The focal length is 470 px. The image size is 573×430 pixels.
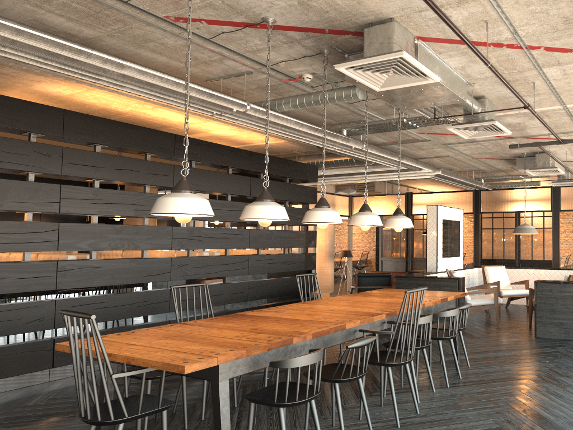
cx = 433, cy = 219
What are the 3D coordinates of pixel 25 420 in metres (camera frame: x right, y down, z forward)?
(-3.19, 1.57, 3.64)

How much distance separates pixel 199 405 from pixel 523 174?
921 centimetres

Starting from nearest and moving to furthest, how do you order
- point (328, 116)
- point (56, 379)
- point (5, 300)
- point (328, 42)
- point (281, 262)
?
point (328, 42) < point (5, 300) < point (56, 379) < point (328, 116) < point (281, 262)

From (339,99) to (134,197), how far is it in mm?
2749

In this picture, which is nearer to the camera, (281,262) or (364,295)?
(364,295)

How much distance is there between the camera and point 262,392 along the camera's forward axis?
9.47 feet

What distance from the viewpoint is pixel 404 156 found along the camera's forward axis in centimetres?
754

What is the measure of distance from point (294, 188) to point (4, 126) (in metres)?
3.83

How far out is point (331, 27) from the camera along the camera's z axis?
3699 millimetres

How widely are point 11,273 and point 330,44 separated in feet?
12.0

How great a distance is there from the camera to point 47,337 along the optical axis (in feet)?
15.2

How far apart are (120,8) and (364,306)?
9.96 feet

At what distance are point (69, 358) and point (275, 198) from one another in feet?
11.0

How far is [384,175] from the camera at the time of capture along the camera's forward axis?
30.8 feet

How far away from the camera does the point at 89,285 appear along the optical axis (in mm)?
4929

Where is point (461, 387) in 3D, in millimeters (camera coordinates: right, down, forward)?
(272, 1612, 4468)

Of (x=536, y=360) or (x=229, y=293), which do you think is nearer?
(x=536, y=360)

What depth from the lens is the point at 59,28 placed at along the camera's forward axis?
3.74 meters

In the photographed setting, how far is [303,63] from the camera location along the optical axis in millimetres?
4455

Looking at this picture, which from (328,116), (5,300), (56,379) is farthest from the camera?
(328,116)

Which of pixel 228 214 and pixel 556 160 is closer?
pixel 228 214

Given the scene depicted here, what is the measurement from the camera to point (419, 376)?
4840mm

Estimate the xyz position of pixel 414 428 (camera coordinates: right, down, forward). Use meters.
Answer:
(-0.14, 1.56, 3.49)
